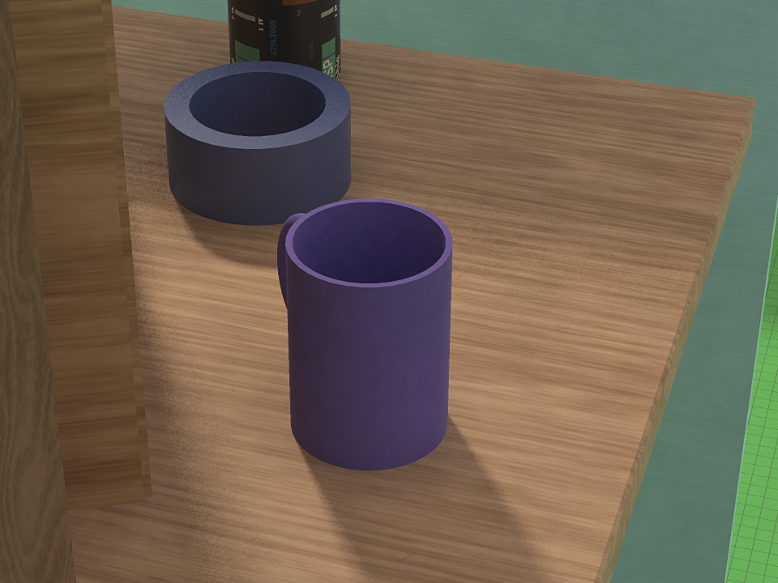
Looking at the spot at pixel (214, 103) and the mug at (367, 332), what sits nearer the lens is the mug at (367, 332).
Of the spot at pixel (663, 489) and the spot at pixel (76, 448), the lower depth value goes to the spot at pixel (76, 448).
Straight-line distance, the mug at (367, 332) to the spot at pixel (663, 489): 79 centimetres.
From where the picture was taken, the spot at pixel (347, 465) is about 86 centimetres away.
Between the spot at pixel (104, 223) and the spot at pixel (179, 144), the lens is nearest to the spot at pixel (104, 223).
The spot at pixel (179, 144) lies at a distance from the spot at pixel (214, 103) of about 6 centimetres.
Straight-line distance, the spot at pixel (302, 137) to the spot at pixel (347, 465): 23 centimetres.
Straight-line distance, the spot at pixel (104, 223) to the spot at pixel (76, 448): 11 centimetres.
